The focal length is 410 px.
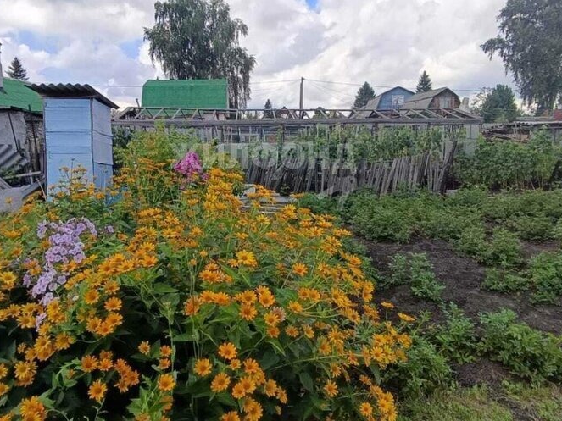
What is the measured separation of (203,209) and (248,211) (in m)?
0.26

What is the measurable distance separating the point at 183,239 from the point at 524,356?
204 cm

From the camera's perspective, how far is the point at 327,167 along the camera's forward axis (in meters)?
7.59

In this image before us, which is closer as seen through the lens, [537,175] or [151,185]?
[151,185]

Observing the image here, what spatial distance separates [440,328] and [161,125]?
4.59 m

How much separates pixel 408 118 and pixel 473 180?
2861 millimetres

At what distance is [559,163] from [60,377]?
8.80 metres

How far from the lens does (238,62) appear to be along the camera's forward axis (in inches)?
1034

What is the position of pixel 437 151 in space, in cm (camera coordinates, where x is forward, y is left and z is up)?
(822, -309, 118)

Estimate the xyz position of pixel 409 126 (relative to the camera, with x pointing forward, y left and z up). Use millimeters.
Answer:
(9475, -2934, 1922)

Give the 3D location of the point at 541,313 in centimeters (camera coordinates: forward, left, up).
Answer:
(298, -184, -73)

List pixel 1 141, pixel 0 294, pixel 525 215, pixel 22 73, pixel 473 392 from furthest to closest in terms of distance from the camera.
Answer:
pixel 22 73 → pixel 1 141 → pixel 525 215 → pixel 473 392 → pixel 0 294

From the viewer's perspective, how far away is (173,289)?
52.6 inches

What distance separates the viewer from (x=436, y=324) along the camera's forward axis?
8.87 ft

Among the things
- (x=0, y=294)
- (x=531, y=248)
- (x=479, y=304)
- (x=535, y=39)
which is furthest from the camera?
(x=535, y=39)

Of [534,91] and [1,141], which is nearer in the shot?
[1,141]

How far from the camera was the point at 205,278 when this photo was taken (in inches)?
50.1

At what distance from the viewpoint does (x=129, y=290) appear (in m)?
1.42

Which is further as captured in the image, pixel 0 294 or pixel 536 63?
pixel 536 63

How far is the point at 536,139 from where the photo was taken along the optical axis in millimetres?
8435

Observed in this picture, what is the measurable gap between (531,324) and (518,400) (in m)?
0.88

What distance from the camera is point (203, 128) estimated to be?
10193 mm

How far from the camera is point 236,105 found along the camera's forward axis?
2711cm
